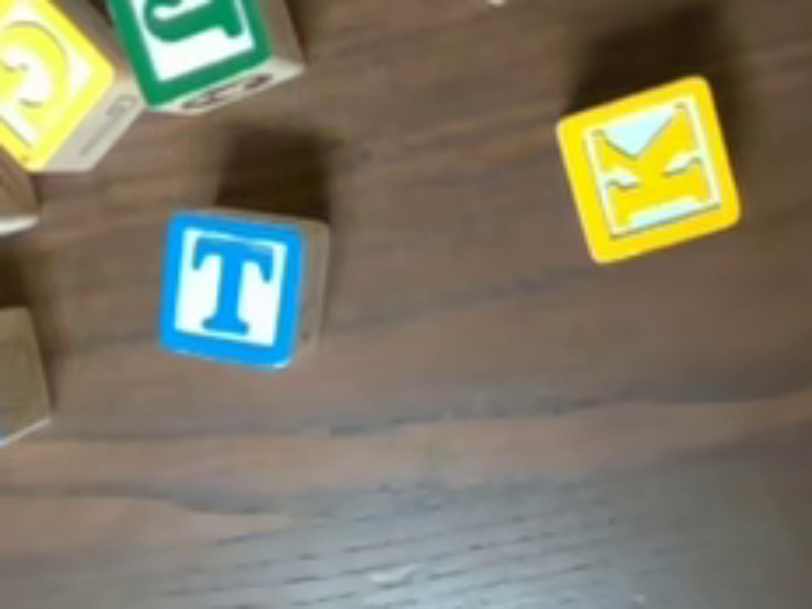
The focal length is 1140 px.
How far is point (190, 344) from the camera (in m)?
0.25
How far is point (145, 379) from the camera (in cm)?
28.8
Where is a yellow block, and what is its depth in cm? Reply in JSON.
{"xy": [645, 148], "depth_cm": 22.6}
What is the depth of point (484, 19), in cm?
25.6
